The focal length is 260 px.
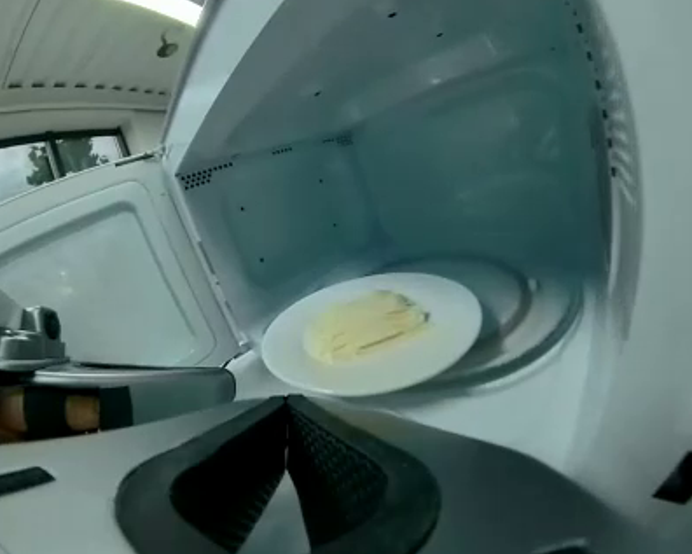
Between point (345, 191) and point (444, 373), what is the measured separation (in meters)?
0.293

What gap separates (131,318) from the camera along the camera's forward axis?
194 mm

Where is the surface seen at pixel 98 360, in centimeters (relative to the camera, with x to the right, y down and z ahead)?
(-21.7, 8.0, 16.7)

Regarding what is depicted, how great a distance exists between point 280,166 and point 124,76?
9.929 ft

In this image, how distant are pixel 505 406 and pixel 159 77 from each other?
3464mm

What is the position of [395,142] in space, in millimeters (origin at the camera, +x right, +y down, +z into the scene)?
(69, -173, 325)

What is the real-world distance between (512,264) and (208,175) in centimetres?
30.5

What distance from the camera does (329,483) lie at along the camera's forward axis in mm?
78

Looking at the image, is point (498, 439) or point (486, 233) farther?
point (486, 233)

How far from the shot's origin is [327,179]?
35.3 cm

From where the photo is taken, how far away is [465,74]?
21.0cm

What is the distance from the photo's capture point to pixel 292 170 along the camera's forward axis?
304mm

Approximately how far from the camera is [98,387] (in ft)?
0.241

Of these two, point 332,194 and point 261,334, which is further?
point 332,194

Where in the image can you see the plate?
(371, 332)

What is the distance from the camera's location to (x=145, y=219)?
0.194 m

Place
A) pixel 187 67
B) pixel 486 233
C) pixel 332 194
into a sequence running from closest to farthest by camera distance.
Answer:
1. pixel 187 67
2. pixel 486 233
3. pixel 332 194

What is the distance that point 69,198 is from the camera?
0.139 metres
